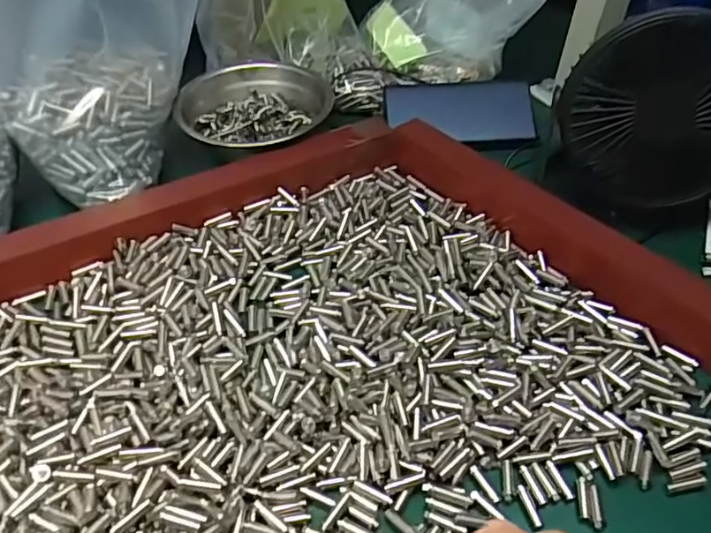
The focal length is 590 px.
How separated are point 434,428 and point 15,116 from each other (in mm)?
354

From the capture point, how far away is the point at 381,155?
0.468m

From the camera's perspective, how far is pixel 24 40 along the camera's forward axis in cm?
39.2

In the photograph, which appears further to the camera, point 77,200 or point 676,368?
point 77,200

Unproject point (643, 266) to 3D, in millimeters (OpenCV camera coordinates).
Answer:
(180, 0, 370)

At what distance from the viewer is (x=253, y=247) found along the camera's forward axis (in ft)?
1.372

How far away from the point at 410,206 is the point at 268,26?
230mm

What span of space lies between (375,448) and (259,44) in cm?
39.0

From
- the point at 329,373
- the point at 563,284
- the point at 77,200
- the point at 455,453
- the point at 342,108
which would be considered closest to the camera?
the point at 455,453

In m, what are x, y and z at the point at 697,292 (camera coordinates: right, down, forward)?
(0.200, 0.015, 0.346)

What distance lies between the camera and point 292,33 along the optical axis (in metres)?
0.537

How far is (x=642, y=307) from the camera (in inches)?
14.90

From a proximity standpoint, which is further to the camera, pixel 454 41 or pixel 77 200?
pixel 454 41

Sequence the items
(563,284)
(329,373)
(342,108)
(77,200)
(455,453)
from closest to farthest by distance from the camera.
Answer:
1. (455,453)
2. (329,373)
3. (563,284)
4. (77,200)
5. (342,108)

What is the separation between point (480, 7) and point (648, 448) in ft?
1.314

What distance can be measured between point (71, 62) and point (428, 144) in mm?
279

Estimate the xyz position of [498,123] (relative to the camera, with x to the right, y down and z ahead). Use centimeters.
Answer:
(12.0, -12.0, 49.5)

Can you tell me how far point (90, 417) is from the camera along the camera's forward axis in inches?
12.38

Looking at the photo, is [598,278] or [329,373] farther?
[598,278]

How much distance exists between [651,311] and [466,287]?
0.116 m

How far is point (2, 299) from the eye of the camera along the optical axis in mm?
391

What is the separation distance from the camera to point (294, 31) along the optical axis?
536mm

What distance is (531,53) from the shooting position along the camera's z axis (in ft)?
1.756
